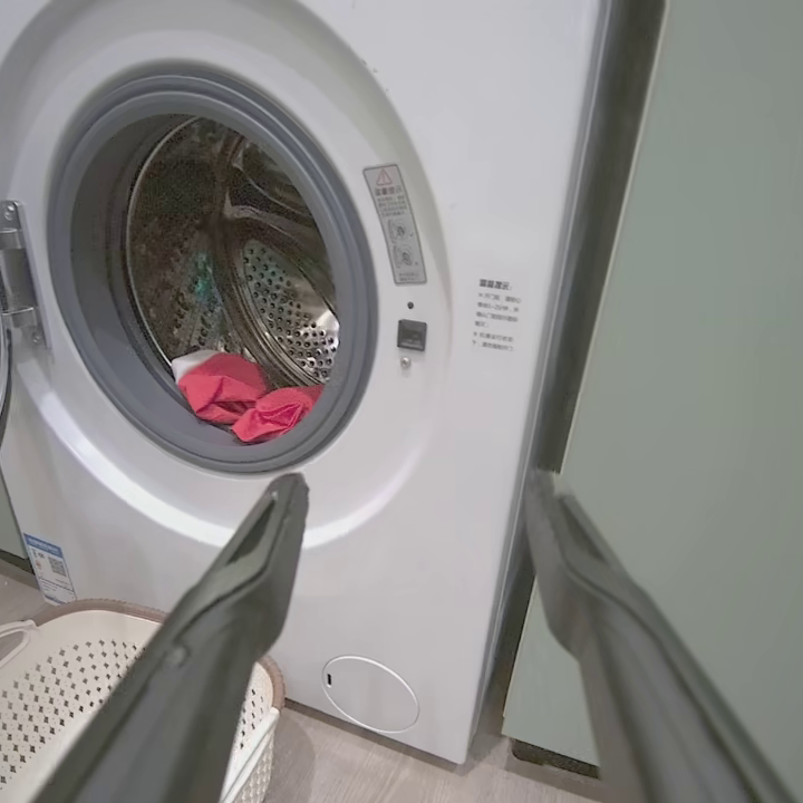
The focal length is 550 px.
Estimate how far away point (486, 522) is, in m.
0.462
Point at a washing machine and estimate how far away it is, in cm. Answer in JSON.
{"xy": [216, 232], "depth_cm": 75.1}
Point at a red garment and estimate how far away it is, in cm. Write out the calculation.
Position in the image: (221, 386)
Edge pixels: (191, 409), (257, 367)
Span in the image = √((257 - 191)² + (409 - 367)²) = 78 px
Real span ≈ 8.7 cm
Distance from the camera = focal length × real span / span in the image = 550 × 8.7 / 78 = 61.3 cm
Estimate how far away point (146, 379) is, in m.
0.607
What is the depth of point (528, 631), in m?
0.515
